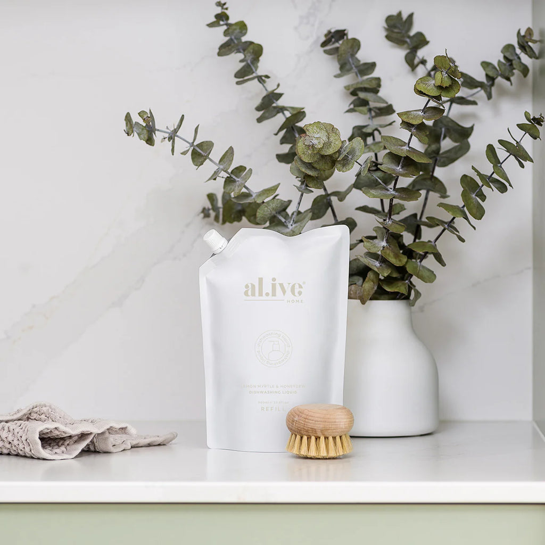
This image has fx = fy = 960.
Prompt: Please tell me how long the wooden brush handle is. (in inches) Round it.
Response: 3 in

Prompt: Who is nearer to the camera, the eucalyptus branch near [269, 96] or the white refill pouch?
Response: the white refill pouch

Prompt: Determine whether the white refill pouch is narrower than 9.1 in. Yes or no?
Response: yes

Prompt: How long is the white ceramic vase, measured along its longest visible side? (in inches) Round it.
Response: 7 in

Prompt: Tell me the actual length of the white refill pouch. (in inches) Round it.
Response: 10 in

